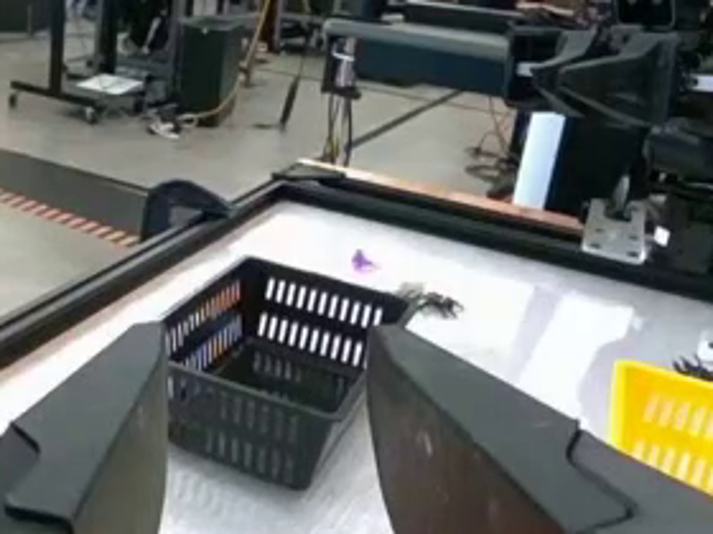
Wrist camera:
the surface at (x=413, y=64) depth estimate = 1.162 m.
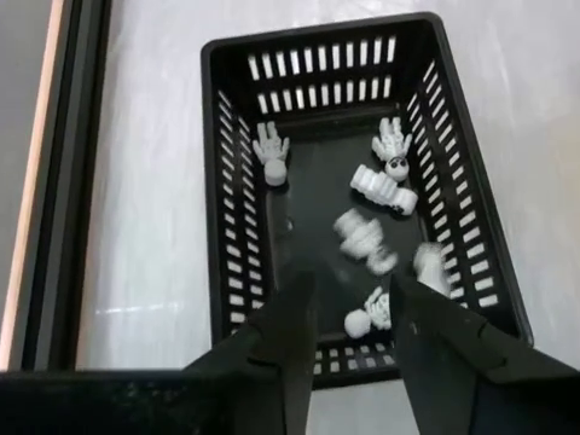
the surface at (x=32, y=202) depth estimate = 0.231 m.
